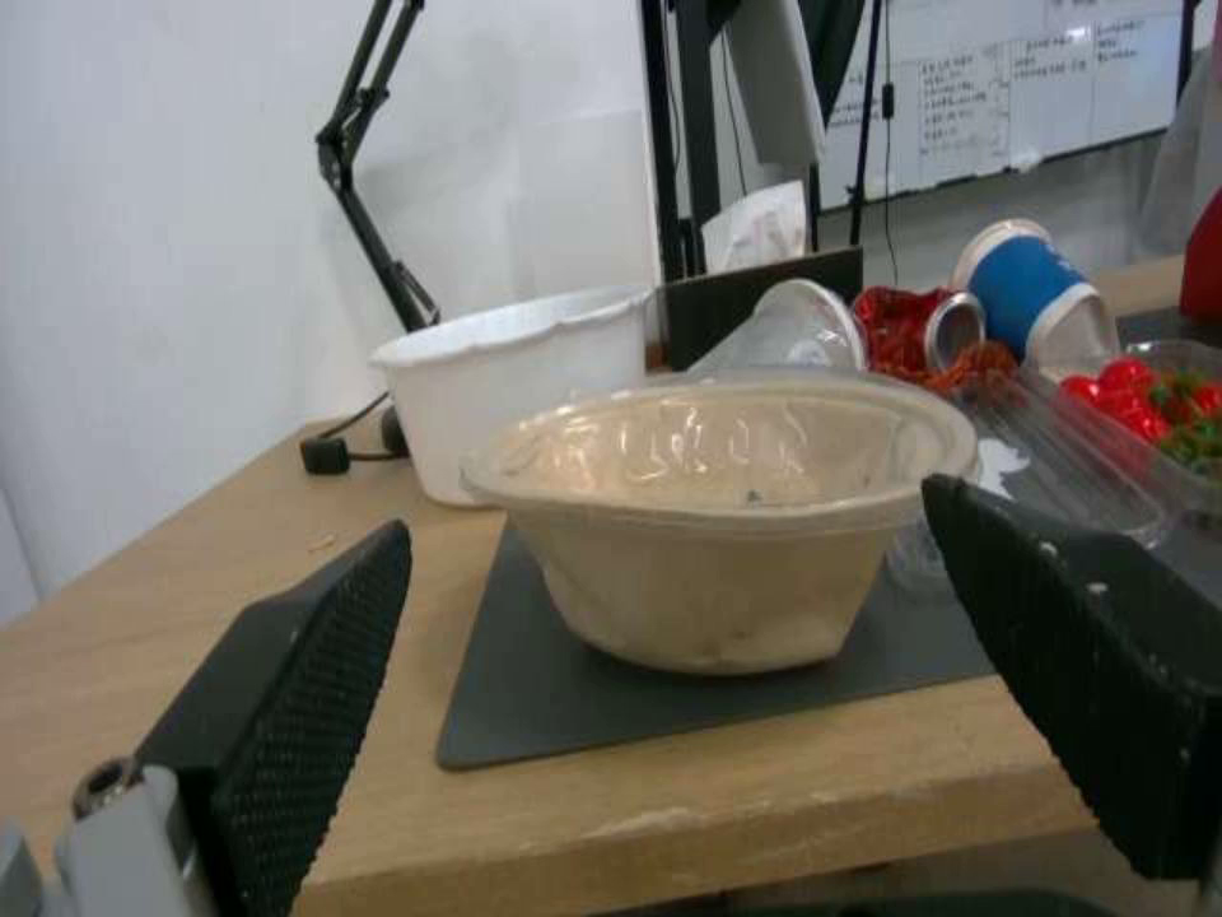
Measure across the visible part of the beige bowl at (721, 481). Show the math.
Actual span ≈ 12.5 cm
Opposite edges: (712, 378), (739, 674)
Apparent span = √((739 − 712)² + (674 − 378)²) = 297 px
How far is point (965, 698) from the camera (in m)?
0.205
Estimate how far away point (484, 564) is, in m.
0.360
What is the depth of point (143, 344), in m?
0.788
